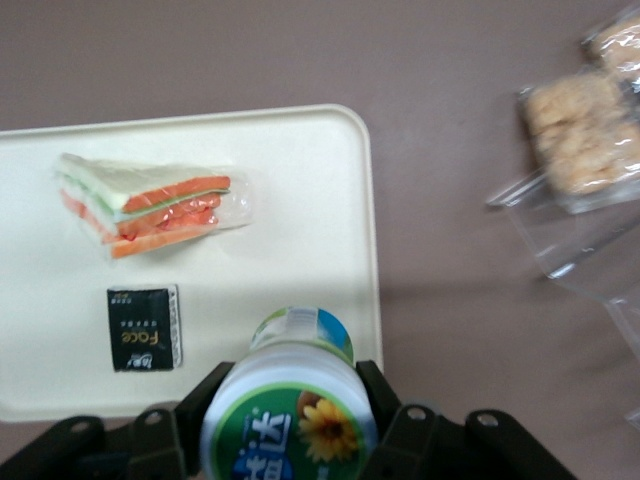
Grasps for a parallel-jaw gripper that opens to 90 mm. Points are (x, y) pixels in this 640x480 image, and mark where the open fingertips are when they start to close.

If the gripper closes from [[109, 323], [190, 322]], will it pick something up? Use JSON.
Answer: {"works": true}

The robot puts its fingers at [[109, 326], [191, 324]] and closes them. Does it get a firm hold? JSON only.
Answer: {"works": true}

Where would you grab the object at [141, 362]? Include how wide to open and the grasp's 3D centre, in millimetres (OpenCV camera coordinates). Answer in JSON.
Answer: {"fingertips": [[104, 323], [196, 330]], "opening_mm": 87, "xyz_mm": [-160, 80, 353]}

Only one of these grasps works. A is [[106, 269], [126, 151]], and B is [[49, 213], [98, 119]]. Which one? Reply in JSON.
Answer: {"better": "A", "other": "off_balance"}

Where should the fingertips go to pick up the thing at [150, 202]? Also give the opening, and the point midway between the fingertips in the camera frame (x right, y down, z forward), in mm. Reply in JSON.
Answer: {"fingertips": [[116, 264], [118, 157]], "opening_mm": 79, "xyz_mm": [-153, -22, 283]}

